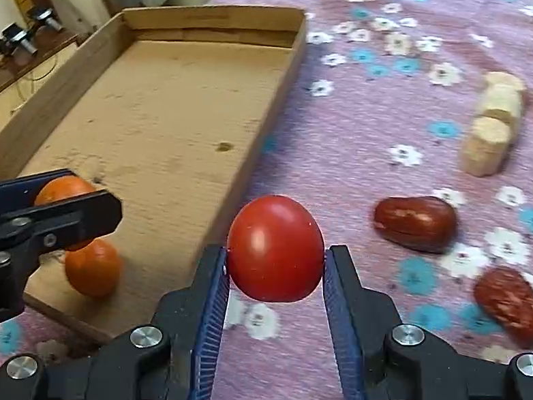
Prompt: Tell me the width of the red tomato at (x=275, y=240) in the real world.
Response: approximately 2.8cm

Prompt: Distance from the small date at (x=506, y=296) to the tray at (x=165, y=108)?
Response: approximately 27.9cm

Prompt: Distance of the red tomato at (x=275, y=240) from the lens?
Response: approximately 11.5cm

